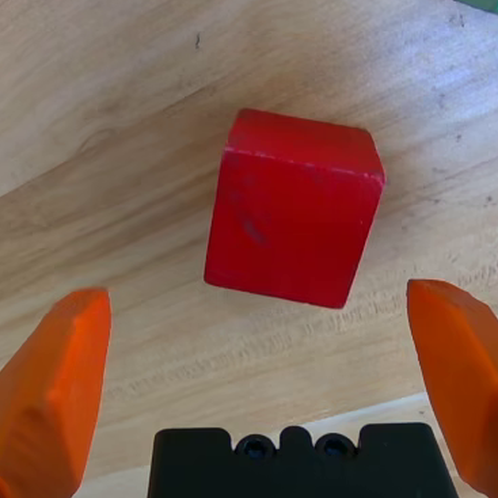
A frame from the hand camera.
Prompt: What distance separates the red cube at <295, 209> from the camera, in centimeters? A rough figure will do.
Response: about 13 cm

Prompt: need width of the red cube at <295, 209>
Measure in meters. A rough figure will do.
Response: about 0.04 m

